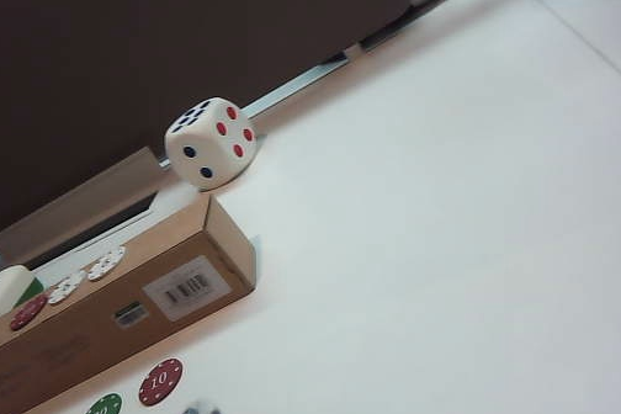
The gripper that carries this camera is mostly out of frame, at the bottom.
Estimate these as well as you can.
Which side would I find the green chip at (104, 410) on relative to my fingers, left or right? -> left
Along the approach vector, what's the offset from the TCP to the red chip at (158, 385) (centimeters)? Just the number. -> 21.2
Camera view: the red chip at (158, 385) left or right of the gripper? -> left
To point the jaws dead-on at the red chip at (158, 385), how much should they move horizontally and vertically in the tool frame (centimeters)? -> left by 6.6, down by 25.2
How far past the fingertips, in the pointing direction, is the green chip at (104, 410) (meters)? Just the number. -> 0.212
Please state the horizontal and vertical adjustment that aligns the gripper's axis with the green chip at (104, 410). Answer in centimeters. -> left by 11.0, down by 28.2
